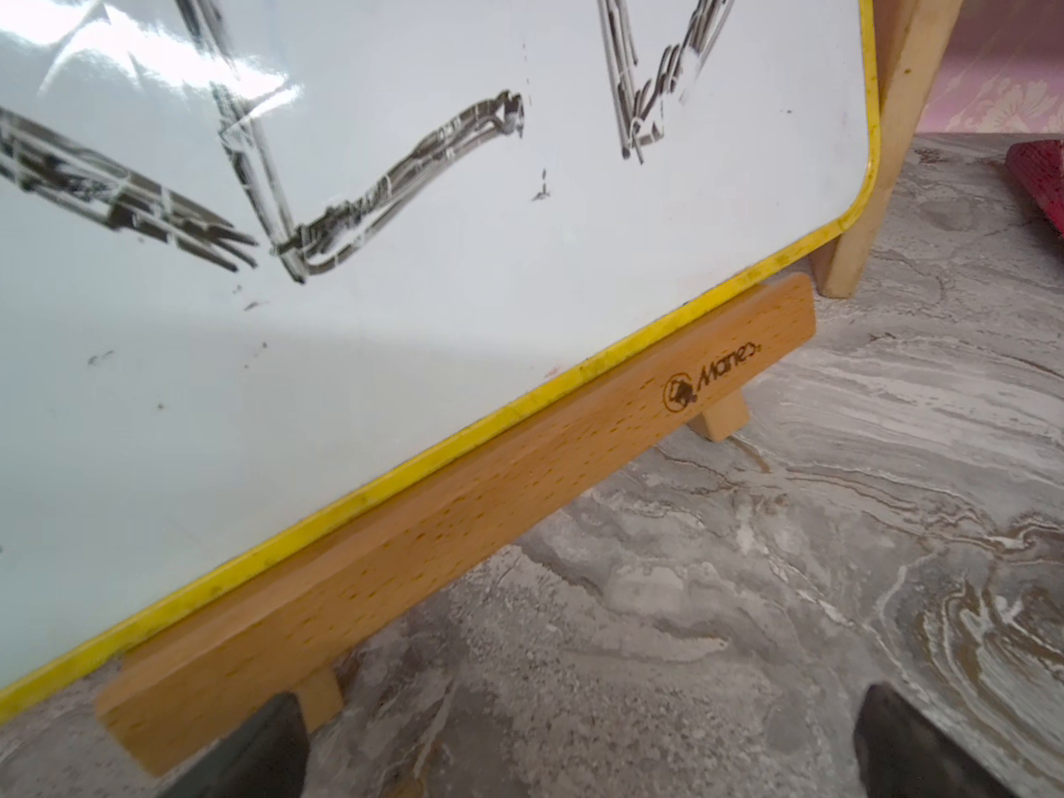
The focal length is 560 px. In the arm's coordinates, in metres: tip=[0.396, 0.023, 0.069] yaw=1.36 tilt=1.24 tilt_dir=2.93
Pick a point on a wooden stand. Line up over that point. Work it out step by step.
Wooden stand: pixel (264, 643)
Where the gripper would land: (586, 797)
Error right in the image ≈ -0.062 m
Error up in the image ≈ 0.013 m
Image right, in the arm's axes = (cos(yaw), sin(yaw)) = (cos(1.36), sin(1.36)) = (0.209, 0.978)
Image up, in the arm's axes = (-sin(yaw), cos(yaw)) = (-0.978, 0.209)
Move = error right × image right + error up × image up = -0.062 × (0.209, 0.978) + 0.013 × (-0.978, 0.209) = (-0.026, -0.058) m
Target = tip + move = (0.396, 0.023) + (-0.026, -0.058) = (0.370, -0.035) m
Distance to move = √((-0.026)² + (-0.058)²) = 0.064 m
Lined up to begin with (within 0.02 m)? 0.064 ≥ 0.02, so no
